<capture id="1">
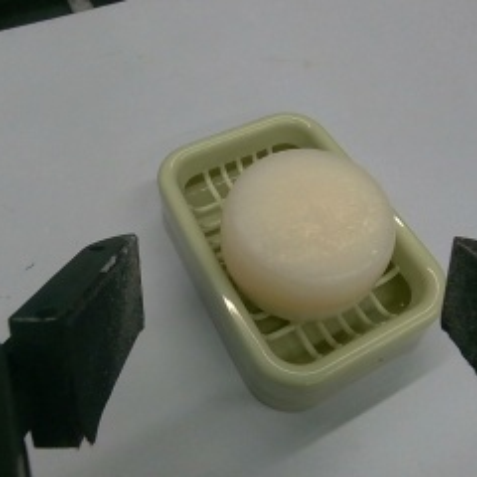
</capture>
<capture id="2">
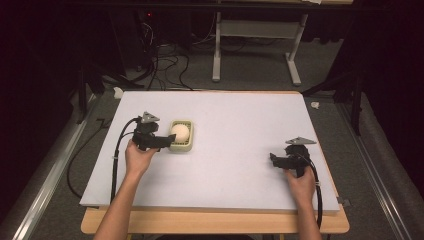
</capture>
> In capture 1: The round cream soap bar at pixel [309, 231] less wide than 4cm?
no
